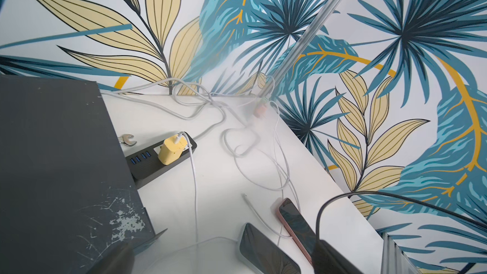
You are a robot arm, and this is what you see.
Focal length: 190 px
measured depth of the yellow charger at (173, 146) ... 330mm
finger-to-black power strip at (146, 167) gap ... 267mm
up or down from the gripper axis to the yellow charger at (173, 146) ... down
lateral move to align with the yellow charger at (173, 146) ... 86mm left
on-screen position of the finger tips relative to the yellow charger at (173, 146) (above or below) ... below
